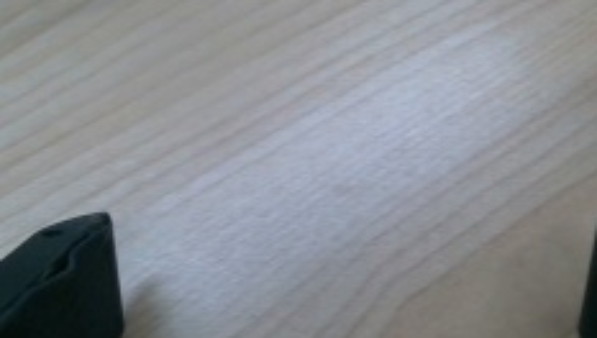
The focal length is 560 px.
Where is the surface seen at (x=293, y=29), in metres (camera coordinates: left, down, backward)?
(0.001, -0.033, -0.135)

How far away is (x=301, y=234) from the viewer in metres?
0.108

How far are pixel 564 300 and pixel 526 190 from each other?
2.3 centimetres

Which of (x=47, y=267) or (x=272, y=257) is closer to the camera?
(x=47, y=267)

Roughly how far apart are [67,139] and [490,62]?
96mm

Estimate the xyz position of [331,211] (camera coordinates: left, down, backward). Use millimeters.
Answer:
(-7, 9, -111)

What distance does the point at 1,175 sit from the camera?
0.114m

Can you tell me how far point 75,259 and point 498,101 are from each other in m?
0.094

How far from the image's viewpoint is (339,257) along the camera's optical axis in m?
0.106

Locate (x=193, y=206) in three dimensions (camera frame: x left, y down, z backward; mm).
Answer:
(21, 8, -111)

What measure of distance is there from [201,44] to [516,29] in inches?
2.97

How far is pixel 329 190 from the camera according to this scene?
113 millimetres

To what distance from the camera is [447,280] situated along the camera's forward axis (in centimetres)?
10.4

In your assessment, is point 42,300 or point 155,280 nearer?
point 42,300

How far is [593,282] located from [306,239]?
0.163 feet

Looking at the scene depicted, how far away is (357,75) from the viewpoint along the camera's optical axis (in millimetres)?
128

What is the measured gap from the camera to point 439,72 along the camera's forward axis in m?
0.129

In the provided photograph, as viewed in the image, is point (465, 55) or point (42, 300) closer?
point (42, 300)

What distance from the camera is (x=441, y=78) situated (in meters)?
0.128

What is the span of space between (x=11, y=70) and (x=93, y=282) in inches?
2.86

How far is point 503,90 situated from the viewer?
0.415 feet

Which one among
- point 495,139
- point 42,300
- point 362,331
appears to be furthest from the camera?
point 495,139

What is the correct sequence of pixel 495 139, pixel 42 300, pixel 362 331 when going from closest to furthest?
pixel 42 300 → pixel 362 331 → pixel 495 139
